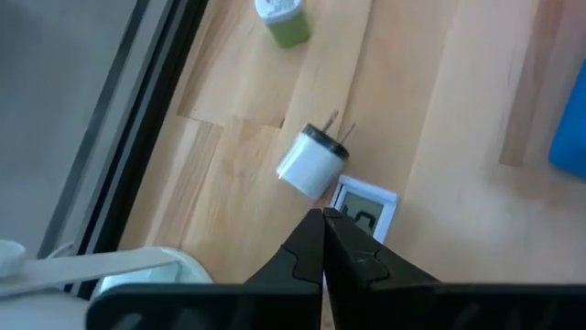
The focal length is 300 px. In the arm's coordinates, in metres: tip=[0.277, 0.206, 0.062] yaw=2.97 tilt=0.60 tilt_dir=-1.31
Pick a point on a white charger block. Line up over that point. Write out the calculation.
White charger block: pixel (312, 163)
Where the gripper would land: (346, 221)
Offset right in the picture: about -0.015 m
Offset up in the picture: about 0.031 m
Picture right, in the arm's axes = (cos(yaw), sin(yaw)) = (cos(2.97), sin(2.97)) = (-0.985, 0.171)
Picture up, in the arm's axes = (-sin(yaw), cos(yaw)) = (-0.171, -0.985)
Move = offset right * picture right + offset up * picture up = -0.015 * (-0.985, 0.171) + 0.031 * (-0.171, -0.985) = (0.009, -0.033) m
New position = tip + move = (0.277, 0.206) + (0.009, -0.033) = (0.286, 0.173) m
Length of the move = sqrt(0.009^2 + (-0.033)^2) = 0.034 m
Lined up already (within 0.02 m)? 0.034 >= 0.02, so no
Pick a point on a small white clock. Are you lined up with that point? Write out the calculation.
Small white clock: pixel (363, 201)
Where the gripper would land: (346, 221)
Offset right in the picture: about 0.010 m
Offset up in the picture: about 0.012 m
Picture right, in the arm's axes = (cos(yaw), sin(yaw)) = (cos(2.97), sin(2.97)) = (-0.985, 0.171)
Picture up, in the arm's axes = (-sin(yaw), cos(yaw)) = (-0.171, -0.985)
Move = offset right * picture right + offset up * picture up = 0.010 * (-0.985, 0.171) + 0.012 * (-0.171, -0.985) = (-0.012, -0.010) m
New position = tip + move = (0.277, 0.206) + (-0.012, -0.010) = (0.265, 0.196) m
Length of the move = sqrt((-0.012)^2 + (-0.010)^2) = 0.016 m
Lined up (within 0.02 m)? 0.016 < 0.02, so yes
